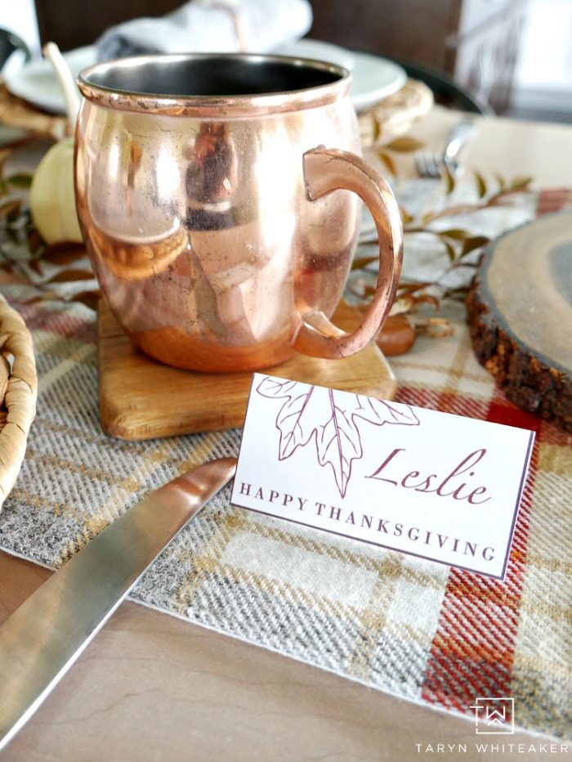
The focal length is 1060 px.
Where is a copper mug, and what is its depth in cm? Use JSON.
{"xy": [227, 207], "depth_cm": 35.2}
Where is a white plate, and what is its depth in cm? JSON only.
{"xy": [362, 72], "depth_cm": 65.7}
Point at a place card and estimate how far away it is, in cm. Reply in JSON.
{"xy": [383, 472], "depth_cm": 34.1}
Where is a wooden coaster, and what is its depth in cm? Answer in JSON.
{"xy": [208, 393], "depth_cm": 38.9}
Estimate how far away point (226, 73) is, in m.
0.410
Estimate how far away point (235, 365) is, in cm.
39.0
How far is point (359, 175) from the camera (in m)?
0.350
